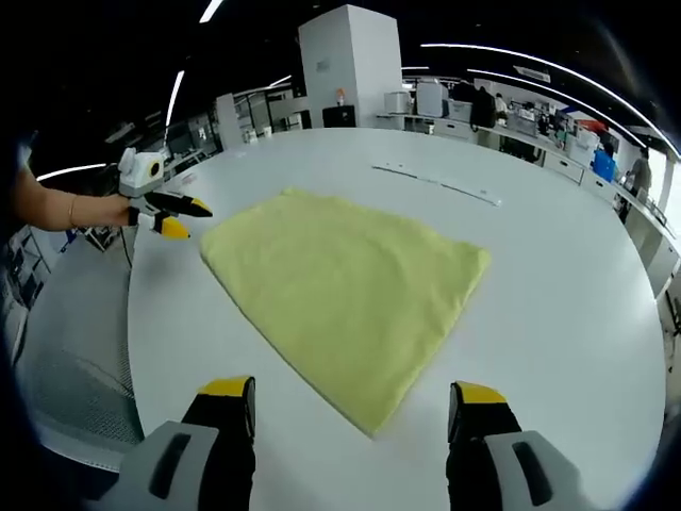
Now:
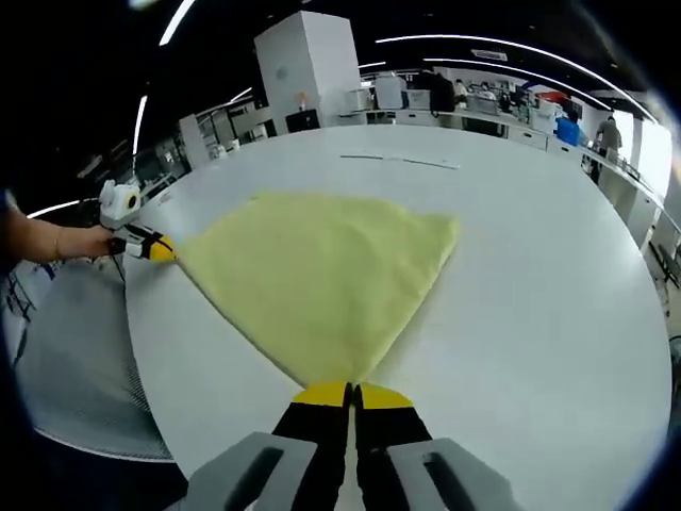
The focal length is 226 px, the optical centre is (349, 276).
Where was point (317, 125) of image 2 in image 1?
[353, 122]
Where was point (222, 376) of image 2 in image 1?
hidden
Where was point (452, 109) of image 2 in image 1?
[492, 125]
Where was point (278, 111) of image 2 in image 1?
[315, 102]
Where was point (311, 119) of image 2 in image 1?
[348, 115]
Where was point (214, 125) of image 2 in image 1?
[250, 107]
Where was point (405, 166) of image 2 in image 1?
[440, 189]
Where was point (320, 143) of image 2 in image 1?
[354, 144]
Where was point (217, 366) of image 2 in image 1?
hidden
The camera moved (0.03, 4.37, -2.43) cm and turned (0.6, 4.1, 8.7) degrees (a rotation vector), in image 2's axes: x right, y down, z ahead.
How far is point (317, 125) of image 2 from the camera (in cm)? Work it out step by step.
Match in image 1: (353, 122)
Lens distortion: too large to triangulate
Depth ≈ 238.5 cm
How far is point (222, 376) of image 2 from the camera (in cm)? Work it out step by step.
Match in image 1: hidden, so can't triangulate
Depth ≈ 14.4 cm
